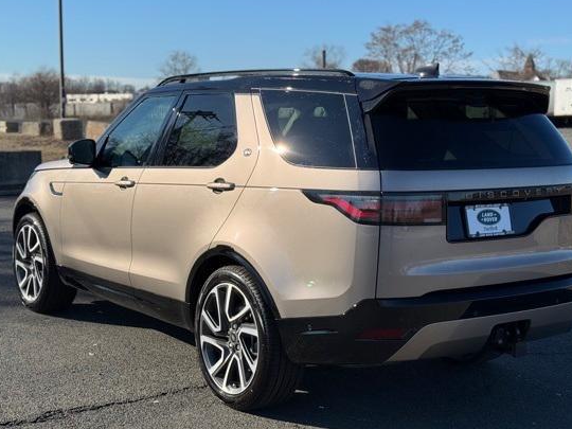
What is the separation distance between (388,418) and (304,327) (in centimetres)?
83

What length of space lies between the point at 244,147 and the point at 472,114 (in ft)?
4.09

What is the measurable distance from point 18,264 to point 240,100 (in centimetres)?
314

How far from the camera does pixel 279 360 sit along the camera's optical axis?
12.8ft

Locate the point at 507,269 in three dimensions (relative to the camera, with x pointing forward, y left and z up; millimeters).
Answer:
(3812, -1127, -280)

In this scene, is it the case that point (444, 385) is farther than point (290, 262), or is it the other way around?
point (444, 385)

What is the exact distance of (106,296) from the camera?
17.6 ft

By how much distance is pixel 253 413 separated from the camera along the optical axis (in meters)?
4.14

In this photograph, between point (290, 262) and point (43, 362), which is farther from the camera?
point (43, 362)

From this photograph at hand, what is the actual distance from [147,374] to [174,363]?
0.25m

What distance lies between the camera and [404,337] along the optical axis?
3.61 meters

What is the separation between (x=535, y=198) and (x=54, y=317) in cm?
398

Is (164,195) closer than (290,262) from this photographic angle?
No

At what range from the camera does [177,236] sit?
4502 millimetres

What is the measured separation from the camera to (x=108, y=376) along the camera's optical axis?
4.72 m

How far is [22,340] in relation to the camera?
545 cm

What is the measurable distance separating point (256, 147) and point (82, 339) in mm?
2336

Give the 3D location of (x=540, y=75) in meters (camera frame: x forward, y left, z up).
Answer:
(73.34, -24.96, 13.60)

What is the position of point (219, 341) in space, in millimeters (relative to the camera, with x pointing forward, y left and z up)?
(4284, 376, -721)

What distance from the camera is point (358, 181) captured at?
11.7 ft

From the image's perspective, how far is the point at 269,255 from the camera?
383 centimetres
